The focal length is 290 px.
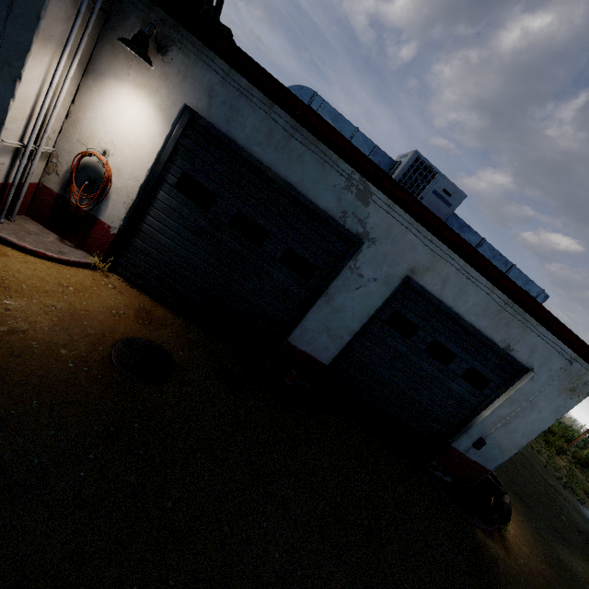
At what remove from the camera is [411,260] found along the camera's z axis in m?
5.30

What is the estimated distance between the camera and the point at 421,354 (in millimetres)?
6145

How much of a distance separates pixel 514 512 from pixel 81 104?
14.1 metres

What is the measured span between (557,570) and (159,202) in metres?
12.9

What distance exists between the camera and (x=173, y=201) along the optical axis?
5.11 metres

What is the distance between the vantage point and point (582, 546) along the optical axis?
10453 mm

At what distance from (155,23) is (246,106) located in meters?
1.57

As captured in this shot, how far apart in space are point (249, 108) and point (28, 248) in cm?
399

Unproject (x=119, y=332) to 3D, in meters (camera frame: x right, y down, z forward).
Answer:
(-2.66, 0.58, 4.47)

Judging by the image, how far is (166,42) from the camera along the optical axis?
423 cm

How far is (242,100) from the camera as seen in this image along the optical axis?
447 centimetres

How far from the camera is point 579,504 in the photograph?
15.8 m

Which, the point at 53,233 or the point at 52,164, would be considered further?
the point at 53,233

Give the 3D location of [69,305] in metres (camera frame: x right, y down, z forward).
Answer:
(-3.27, 0.15, 4.27)

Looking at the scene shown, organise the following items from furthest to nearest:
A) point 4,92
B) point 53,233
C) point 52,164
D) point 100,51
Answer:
point 53,233, point 52,164, point 100,51, point 4,92

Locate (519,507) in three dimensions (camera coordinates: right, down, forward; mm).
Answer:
(7091, 6714, 9281)

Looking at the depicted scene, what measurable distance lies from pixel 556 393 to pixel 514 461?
34.6 feet

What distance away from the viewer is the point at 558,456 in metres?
24.2

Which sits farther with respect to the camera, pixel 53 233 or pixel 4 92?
pixel 53 233

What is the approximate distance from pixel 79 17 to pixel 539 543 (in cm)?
1471

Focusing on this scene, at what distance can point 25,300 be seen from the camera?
12.6 ft

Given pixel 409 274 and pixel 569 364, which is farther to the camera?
pixel 569 364

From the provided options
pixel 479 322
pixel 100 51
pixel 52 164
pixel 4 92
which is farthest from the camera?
pixel 479 322
